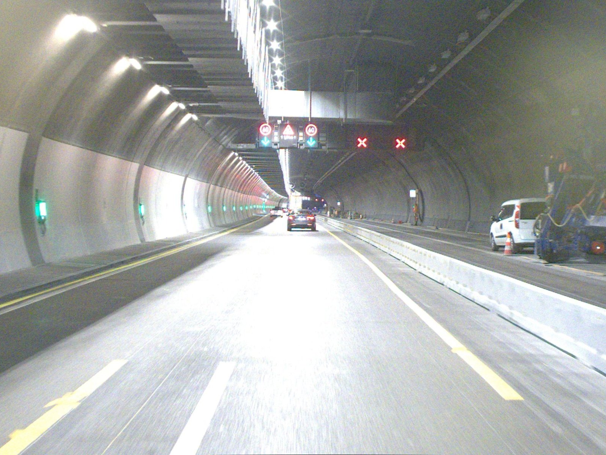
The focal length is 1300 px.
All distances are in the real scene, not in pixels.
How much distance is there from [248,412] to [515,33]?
109 ft

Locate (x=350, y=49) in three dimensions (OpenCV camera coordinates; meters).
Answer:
(1.99, -7.45, 54.67)

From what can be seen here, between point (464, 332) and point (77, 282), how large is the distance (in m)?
11.6

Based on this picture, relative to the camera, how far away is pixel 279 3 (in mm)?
37818

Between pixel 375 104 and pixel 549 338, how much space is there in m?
40.8

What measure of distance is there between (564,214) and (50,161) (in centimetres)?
1577

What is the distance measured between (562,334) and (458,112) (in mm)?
53064

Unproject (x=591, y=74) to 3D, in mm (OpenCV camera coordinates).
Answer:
(8768, -4631, 39379)

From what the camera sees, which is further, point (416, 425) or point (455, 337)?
point (455, 337)

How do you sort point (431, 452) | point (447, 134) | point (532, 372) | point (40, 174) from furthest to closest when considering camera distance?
point (447, 134) → point (40, 174) → point (532, 372) → point (431, 452)

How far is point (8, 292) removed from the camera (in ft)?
70.0

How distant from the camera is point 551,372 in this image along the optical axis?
12170mm

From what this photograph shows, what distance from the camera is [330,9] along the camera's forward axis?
42.7m

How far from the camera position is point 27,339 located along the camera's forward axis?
14.7 meters

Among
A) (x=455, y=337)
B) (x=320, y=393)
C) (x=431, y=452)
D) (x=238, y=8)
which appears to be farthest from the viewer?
(x=238, y=8)

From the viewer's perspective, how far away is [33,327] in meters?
16.2

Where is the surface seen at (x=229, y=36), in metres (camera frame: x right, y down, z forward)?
(-1.69, -4.38, 29.94)

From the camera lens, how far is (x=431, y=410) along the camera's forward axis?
9.82 metres

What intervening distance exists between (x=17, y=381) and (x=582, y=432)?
508 cm

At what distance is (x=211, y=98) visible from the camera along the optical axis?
155 ft

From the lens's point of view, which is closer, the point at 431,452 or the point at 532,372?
the point at 431,452

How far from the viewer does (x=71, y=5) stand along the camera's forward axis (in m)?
24.8

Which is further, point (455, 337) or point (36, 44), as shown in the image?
point (36, 44)
